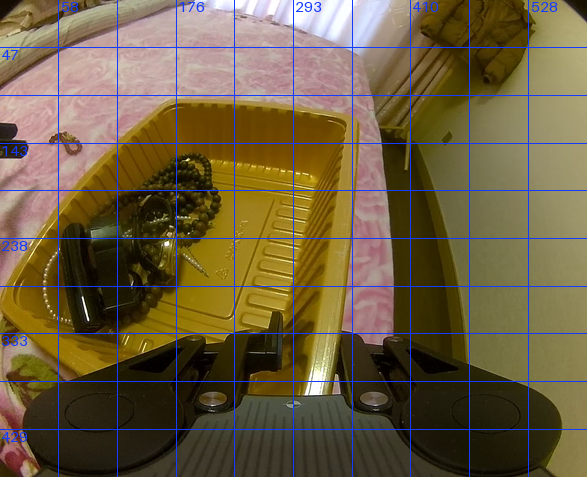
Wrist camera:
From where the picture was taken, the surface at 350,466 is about 1.4 in away.
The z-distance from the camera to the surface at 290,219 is 9.3 in.
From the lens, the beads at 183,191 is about 8.7 in away.
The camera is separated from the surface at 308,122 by 9.5 in.
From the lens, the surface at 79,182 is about 6.5 in away.
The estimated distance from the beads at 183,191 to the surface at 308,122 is 5.2 in.
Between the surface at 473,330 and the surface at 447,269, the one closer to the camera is the surface at 473,330.
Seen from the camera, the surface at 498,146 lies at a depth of 42.0 in.
